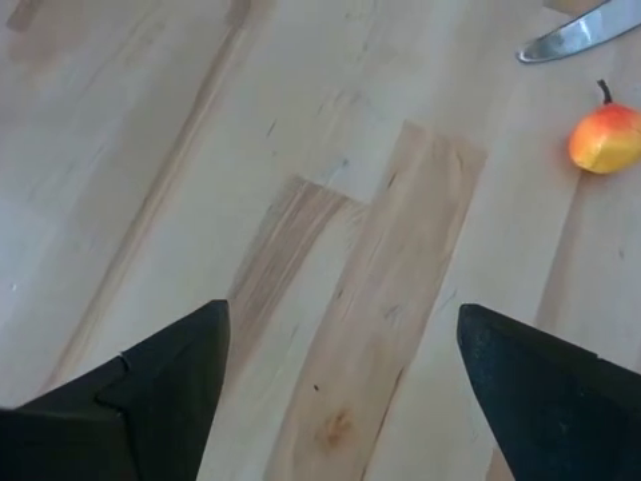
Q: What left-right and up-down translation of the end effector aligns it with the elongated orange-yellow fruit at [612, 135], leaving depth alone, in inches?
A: right 4.8 in, up 1.4 in
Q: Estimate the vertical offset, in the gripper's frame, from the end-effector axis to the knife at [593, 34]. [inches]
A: up 3.2 in
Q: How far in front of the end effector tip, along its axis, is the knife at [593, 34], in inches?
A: 5.9 in
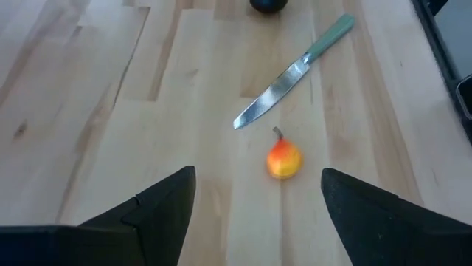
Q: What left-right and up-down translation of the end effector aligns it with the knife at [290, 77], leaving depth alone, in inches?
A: right 1.9 in, up 1.0 in
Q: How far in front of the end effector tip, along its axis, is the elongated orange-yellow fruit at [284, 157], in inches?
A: 3.3 in
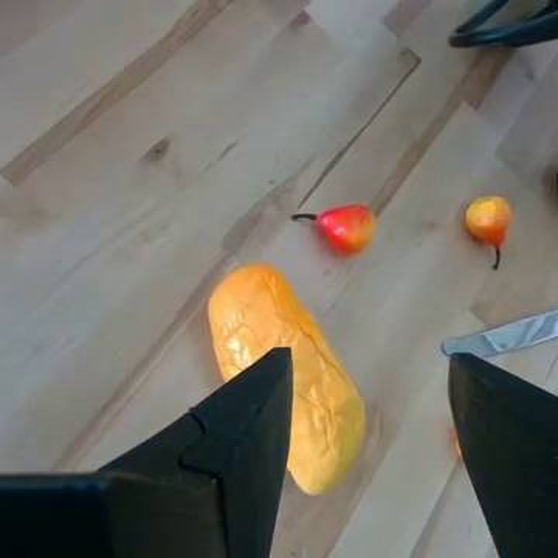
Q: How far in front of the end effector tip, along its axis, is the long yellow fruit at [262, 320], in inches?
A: 4.8 in
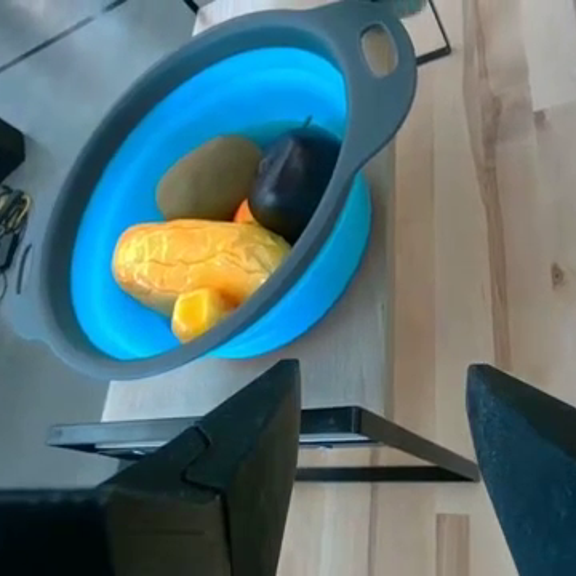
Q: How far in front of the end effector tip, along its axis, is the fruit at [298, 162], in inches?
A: 6.3 in
